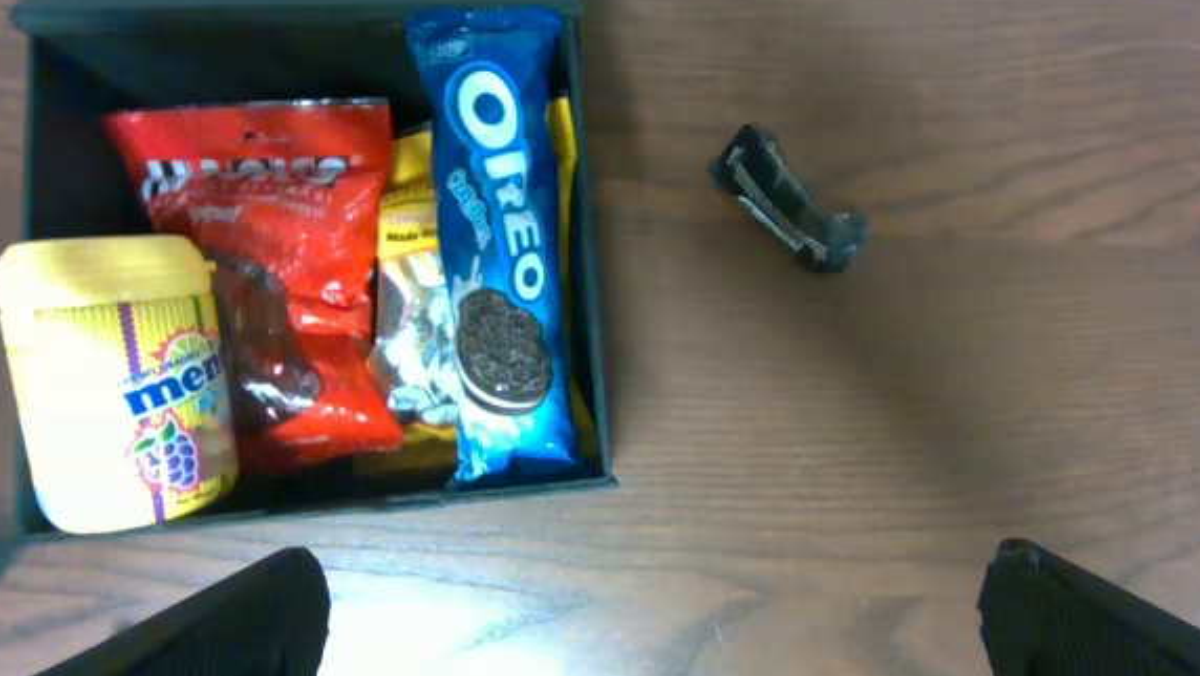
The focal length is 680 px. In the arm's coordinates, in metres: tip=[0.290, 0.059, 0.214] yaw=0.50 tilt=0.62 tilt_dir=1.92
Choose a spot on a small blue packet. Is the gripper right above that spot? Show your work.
Small blue packet: at (479, 47)
Where the gripper would land: (598, 509)
Offset right in the image ~ -0.049 m
Offset up in the image ~ 0.167 m
Image right, in the arm's axes = (cos(yaw), sin(yaw)) = (cos(0.50), sin(0.50)) = (0.878, 0.479)
Image up, in the arm's axes = (-sin(yaw), cos(yaw)) = (-0.479, 0.878)
Move = offset right * image right + offset up * image up = -0.049 * (0.878, 0.479) + 0.167 * (-0.479, 0.878) = (-0.123, 0.123) m
New position = tip + move = (0.290, 0.059) + (-0.123, 0.123) = (0.167, 0.182) m
Length of the move = sqrt((-0.123)**2 + 0.123**2) = 0.174 m
Lined up (within 0.02 m)? 0.174 >= 0.02, so no
